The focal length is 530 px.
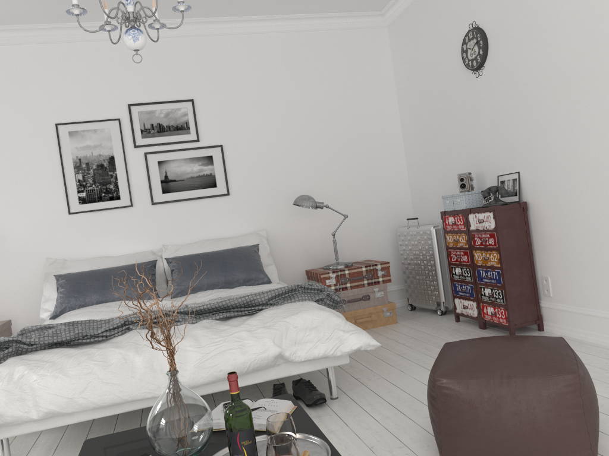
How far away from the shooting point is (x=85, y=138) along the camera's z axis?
4713 millimetres

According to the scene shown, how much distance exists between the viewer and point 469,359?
2.05 meters

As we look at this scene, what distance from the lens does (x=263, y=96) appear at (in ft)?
16.9

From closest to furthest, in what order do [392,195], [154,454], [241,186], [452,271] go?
[154,454]
[452,271]
[241,186]
[392,195]

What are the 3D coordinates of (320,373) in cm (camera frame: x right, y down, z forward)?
(11, 97, 349)

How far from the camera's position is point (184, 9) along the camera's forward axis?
2651 mm

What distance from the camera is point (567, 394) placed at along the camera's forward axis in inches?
72.1

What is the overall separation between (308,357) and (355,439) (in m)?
0.49

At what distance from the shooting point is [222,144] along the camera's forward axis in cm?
503

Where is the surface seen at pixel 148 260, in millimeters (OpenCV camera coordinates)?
(-1359, 288, 4607)

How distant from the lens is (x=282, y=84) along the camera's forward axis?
5.19 m

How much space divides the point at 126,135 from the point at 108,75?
562mm

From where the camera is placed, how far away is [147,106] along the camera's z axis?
15.9 ft

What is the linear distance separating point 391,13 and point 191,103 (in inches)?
86.5

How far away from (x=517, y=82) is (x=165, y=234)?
3.21 metres

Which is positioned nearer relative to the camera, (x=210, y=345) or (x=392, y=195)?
(x=210, y=345)

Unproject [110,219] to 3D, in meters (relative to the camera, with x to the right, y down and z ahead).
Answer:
(-1.75, -0.07, 4.76)

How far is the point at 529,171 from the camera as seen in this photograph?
3.71 meters

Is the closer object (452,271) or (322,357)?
(322,357)

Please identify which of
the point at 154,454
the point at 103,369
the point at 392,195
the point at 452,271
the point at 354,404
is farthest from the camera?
the point at 392,195

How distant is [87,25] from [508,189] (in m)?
3.83

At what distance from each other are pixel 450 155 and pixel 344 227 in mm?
1280

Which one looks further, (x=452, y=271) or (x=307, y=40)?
(x=307, y=40)
